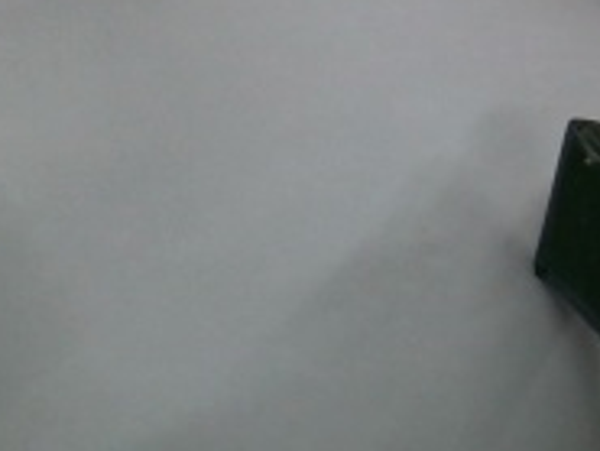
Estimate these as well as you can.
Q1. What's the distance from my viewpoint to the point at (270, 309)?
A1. 9.6 centimeters

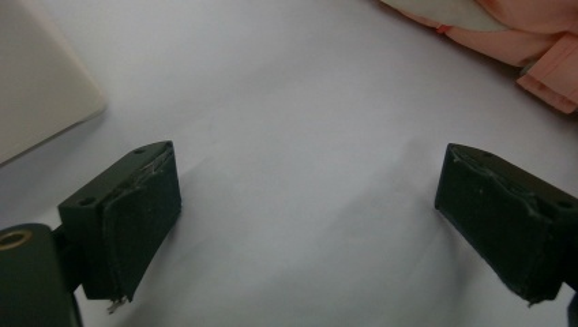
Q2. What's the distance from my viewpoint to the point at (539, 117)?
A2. 12.4 centimeters

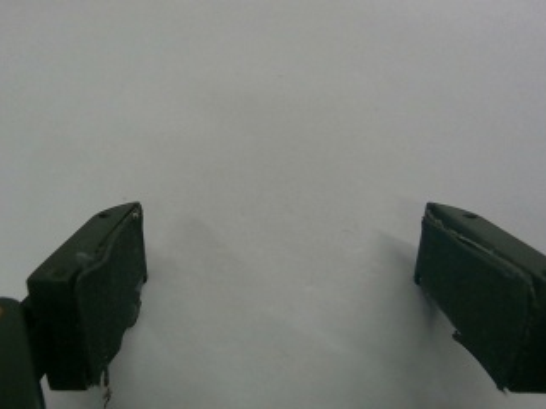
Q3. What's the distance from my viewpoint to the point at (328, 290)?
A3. 13.0 centimeters

